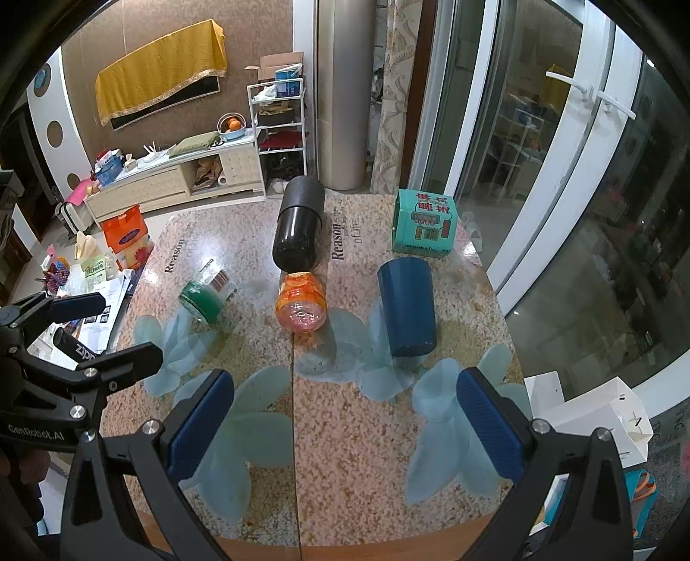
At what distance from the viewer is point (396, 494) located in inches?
9.30

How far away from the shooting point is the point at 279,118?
1.30 meters

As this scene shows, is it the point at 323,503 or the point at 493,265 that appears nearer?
the point at 323,503

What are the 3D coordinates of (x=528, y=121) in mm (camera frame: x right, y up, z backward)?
(1358, 1291, -1316)

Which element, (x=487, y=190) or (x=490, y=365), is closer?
(x=490, y=365)

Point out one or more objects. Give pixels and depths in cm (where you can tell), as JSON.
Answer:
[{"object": "dark blue cup", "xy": [408, 307], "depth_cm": 31.5}, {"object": "large black tumbler", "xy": [300, 231], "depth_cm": 37.3}, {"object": "green-banded glass cup", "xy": [208, 296]}, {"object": "white paper bag", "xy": [604, 423]}, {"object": "orange patterned cup", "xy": [301, 302], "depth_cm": 30.9}, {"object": "teal carton", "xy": [425, 227], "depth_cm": 37.0}]

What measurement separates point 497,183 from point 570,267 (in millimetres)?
1534

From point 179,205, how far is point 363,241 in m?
1.95

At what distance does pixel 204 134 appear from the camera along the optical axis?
1.48 m

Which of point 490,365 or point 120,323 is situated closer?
point 490,365

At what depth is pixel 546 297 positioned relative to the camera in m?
0.74

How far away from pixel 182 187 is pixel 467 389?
214.1 cm

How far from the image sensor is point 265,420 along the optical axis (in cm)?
28.5

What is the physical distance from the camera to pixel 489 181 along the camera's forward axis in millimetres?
1787

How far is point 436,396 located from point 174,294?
436 millimetres

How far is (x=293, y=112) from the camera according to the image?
4.305 ft

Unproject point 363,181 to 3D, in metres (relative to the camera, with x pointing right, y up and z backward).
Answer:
(0.120, 0.814, -1.796)

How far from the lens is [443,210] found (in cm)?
36.3
